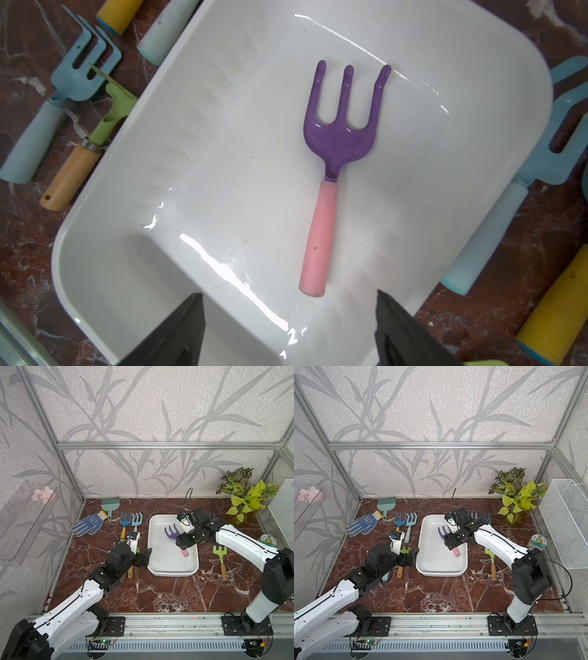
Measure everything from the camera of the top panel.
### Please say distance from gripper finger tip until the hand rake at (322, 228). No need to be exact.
about 0.10 metres

